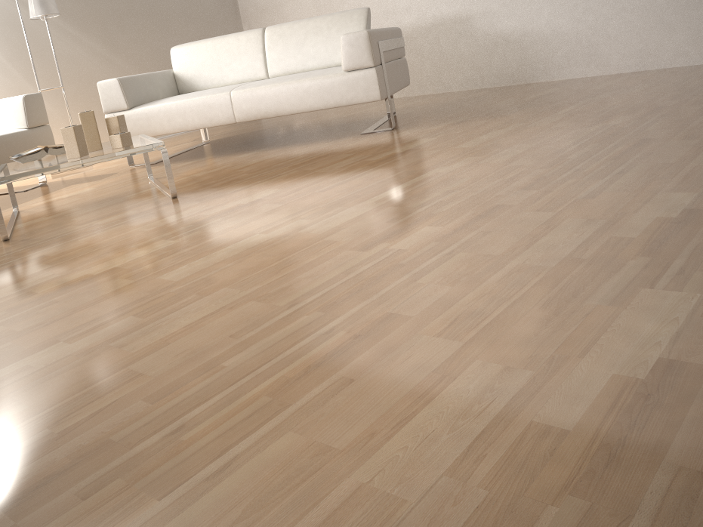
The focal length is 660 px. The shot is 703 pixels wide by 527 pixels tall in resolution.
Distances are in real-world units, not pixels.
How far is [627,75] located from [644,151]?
2.32 meters

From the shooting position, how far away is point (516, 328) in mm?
1127

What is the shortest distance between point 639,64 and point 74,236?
11.9 ft

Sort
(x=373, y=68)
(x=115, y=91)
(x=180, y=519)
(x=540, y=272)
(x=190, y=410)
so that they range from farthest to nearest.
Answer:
(x=115, y=91)
(x=373, y=68)
(x=540, y=272)
(x=190, y=410)
(x=180, y=519)

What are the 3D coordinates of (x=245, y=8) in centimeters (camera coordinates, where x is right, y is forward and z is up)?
(-107, 637, 256)

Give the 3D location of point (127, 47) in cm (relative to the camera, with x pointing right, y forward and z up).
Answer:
(-198, 558, 189)

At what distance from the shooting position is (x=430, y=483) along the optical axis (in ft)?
2.66

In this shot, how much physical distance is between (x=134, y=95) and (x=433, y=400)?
3.58 metres

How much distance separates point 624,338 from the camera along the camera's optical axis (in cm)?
103

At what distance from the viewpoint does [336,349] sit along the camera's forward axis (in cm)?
118

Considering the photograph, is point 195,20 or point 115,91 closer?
point 115,91

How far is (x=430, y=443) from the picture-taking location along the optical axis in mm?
879

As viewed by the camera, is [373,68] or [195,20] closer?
[373,68]

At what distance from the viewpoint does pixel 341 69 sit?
143 inches

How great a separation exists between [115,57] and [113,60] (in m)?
0.04

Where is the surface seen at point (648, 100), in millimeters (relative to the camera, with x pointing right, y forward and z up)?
(1414, 3083, 772)

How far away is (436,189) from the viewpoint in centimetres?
214

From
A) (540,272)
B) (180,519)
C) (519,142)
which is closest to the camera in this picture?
(180,519)

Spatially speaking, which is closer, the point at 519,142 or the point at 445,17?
the point at 519,142

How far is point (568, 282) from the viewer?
4.14 feet

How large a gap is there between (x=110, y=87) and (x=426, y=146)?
2.11m

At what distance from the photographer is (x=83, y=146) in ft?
9.19

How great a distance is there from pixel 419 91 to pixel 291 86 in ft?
6.80
